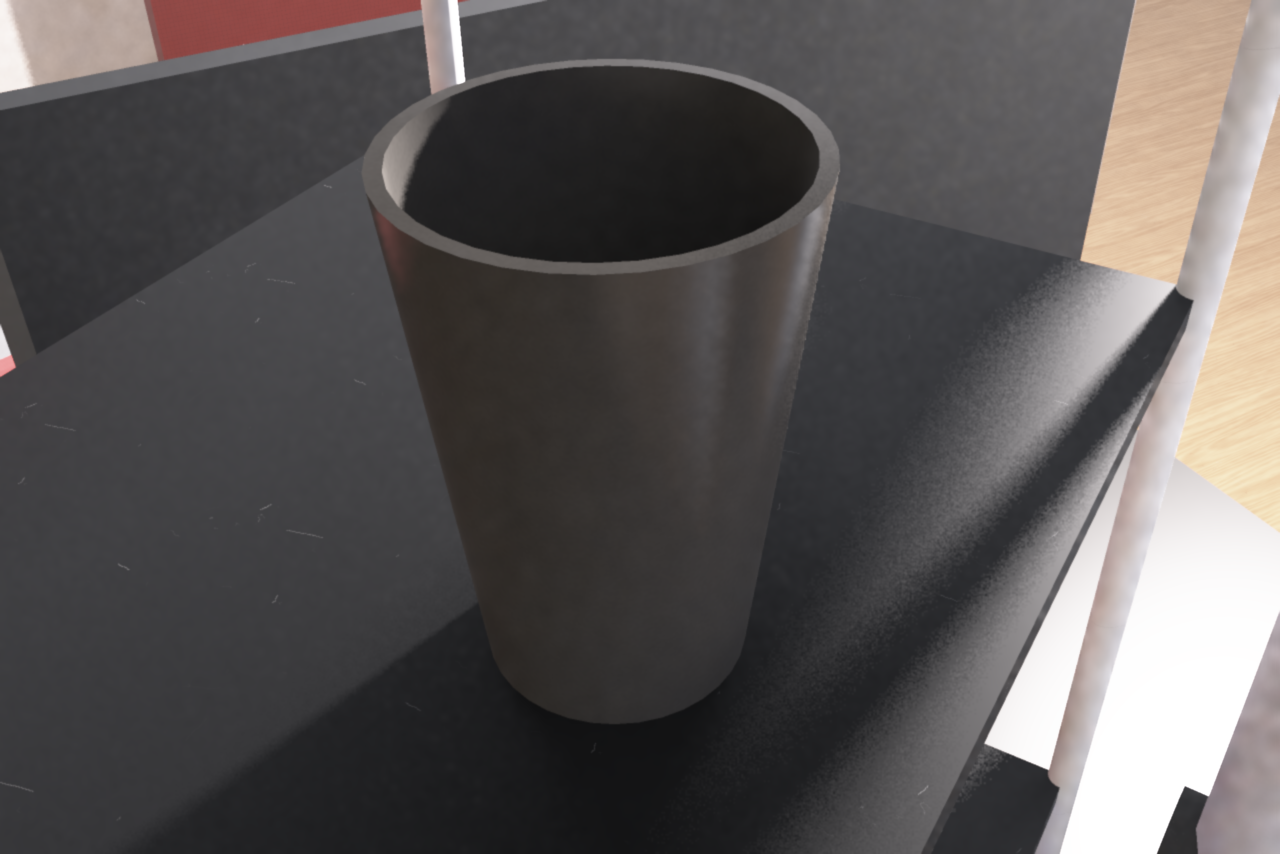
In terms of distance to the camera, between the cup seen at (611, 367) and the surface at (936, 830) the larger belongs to the surface at (936, 830).
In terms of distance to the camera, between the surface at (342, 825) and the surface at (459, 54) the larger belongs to the surface at (459, 54).
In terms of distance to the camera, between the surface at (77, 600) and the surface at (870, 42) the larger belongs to the surface at (870, 42).
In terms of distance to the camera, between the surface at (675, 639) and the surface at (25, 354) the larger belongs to the surface at (25, 354).
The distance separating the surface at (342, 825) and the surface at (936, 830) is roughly 4 inches.
